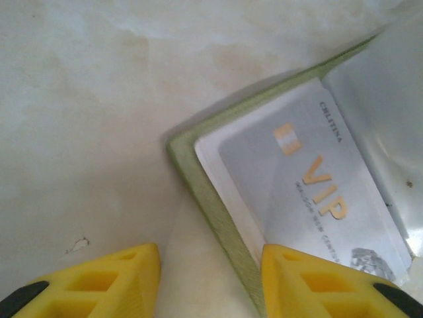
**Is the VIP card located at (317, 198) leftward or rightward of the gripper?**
Right

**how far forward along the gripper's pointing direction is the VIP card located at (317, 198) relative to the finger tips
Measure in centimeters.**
2.0 centimeters

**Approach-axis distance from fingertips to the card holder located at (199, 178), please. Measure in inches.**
0.6 inches

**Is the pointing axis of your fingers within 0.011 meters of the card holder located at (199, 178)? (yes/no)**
No

